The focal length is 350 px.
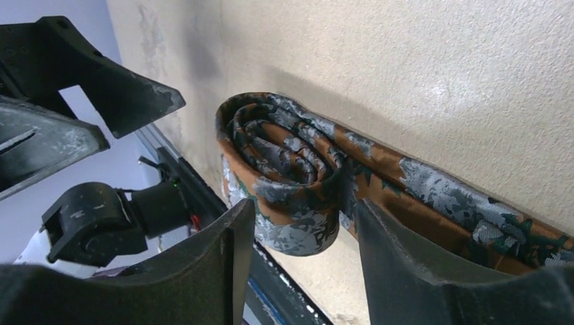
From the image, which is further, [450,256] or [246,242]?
[246,242]

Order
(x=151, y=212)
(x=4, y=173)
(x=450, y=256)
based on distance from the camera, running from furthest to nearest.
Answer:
(x=151, y=212) > (x=4, y=173) > (x=450, y=256)

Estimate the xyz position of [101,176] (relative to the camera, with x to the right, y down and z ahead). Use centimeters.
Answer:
(-35.7, 2.7, 68.4)

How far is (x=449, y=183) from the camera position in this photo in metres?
0.128

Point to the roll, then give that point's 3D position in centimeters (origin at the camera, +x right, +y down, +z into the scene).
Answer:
(284,165), at (-0.1, 0.1, 17.6)

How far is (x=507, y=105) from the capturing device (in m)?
0.105

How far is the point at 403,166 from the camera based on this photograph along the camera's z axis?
0.470 feet

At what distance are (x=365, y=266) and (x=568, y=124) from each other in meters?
0.077

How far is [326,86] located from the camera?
0.176m

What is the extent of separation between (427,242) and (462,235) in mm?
42

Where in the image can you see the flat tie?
(474, 212)

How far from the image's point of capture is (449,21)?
113 millimetres

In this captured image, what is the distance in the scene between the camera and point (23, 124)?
0.186m

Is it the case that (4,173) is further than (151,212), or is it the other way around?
(151,212)

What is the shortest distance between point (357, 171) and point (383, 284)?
77mm

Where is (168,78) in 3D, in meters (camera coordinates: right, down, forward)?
(-0.132, -0.094, 0.397)

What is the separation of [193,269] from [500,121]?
103 millimetres

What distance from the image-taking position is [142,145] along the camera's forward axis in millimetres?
629

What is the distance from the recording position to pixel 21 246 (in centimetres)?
64.3
